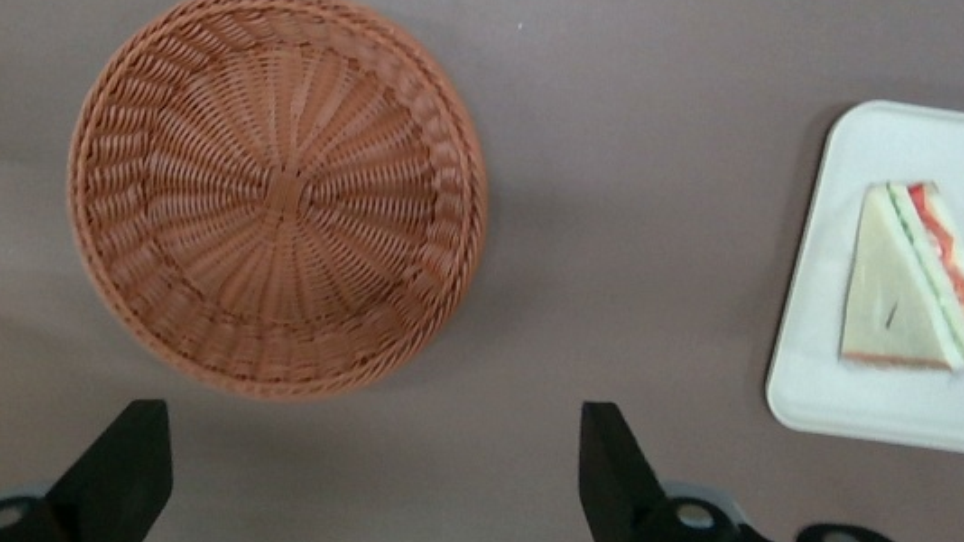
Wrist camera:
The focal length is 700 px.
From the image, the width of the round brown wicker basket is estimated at 29 cm.
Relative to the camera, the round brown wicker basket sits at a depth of 53 cm.
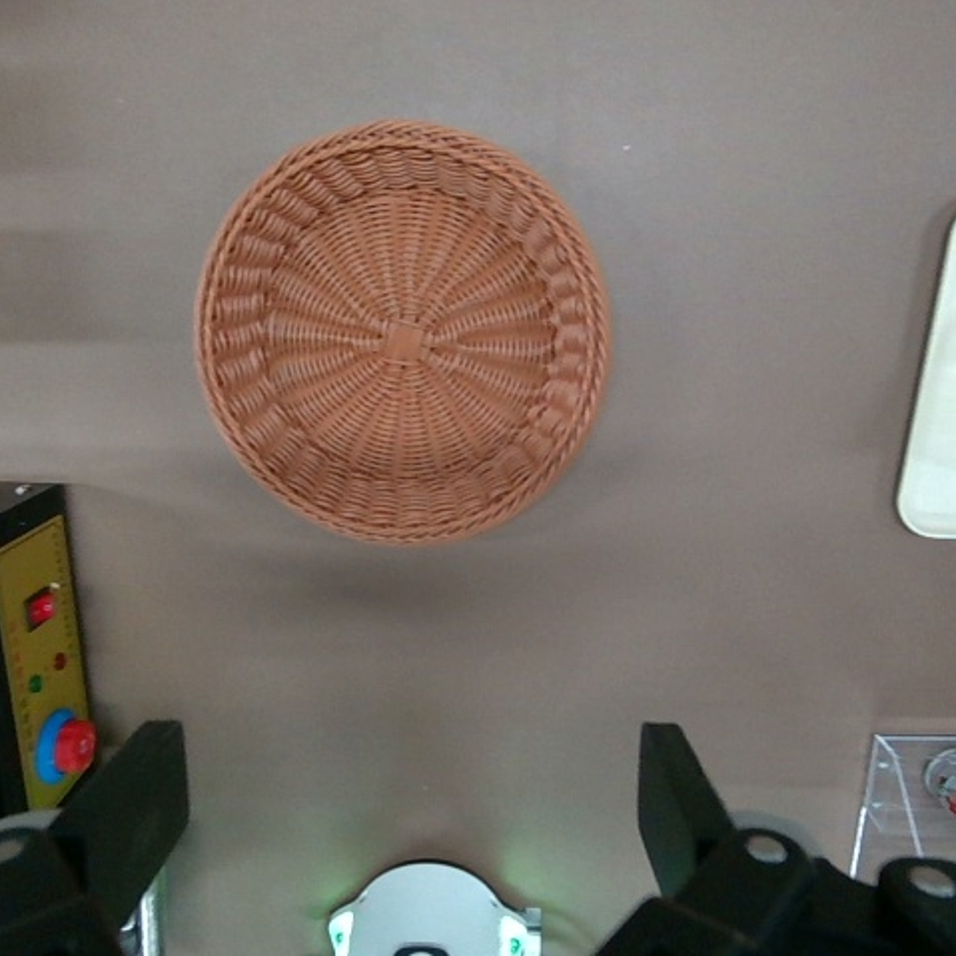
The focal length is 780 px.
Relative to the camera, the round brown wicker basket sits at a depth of 58 cm.
